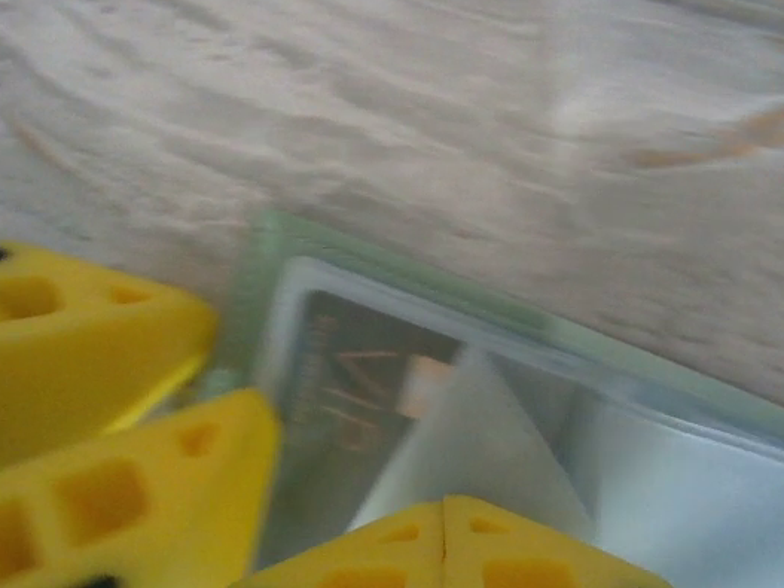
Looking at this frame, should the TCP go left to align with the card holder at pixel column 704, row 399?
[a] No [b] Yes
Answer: a
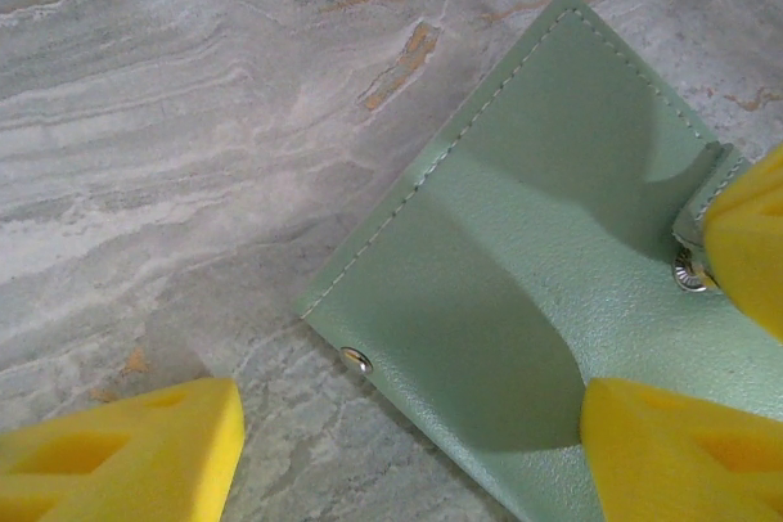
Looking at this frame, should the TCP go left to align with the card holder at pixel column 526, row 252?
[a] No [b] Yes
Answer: a
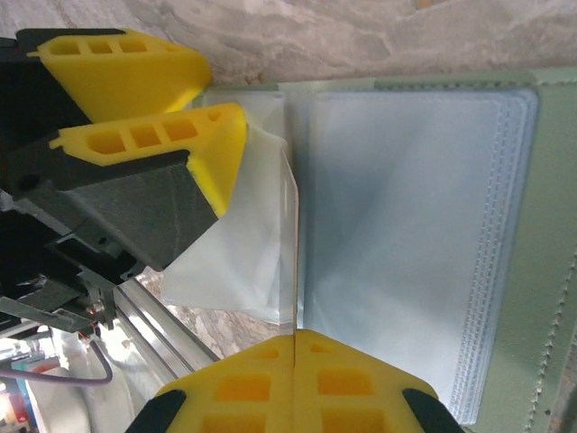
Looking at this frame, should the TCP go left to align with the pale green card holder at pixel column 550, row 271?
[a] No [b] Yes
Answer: a
